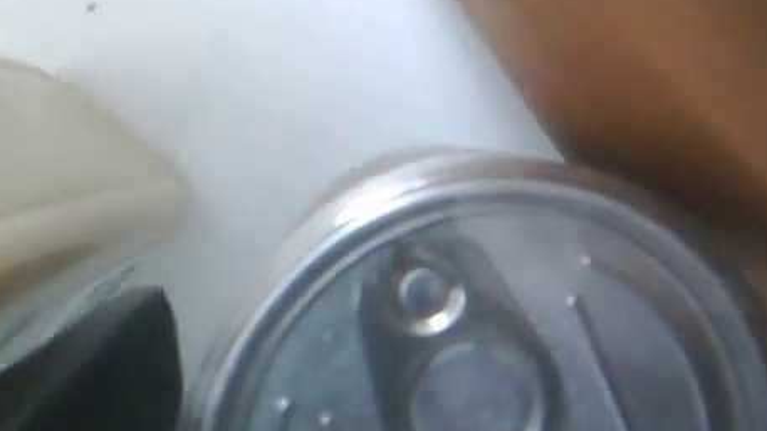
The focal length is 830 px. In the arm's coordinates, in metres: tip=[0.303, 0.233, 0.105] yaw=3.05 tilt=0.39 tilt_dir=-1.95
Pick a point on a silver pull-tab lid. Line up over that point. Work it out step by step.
Silver pull-tab lid: at (497, 388)
Where the gripper would land: (490, 385)
Gap right in the picture: about -0.004 m
Gap up in the picture: about 0.007 m
Picture right, in the arm's axes = (cos(yaw), sin(yaw)) = (cos(3.05), sin(3.05)) = (-0.996, 0.091)
Picture up, in the arm's axes = (-sin(yaw), cos(yaw)) = (-0.091, -0.996)
Move = gap right * picture right + gap up * picture up = -0.004 * (-0.996, 0.091) + 0.007 * (-0.091, -0.996) = (0.003, -0.007) m
New position = tip + move = (0.303, 0.233) + (0.003, -0.007) = (0.306, 0.226) m
Distance to move = sqrt(0.003^2 + (-0.007)^2) = 0.008 m
Lined up before the move (within 0.02 m)? 0.008 < 0.02, so yes
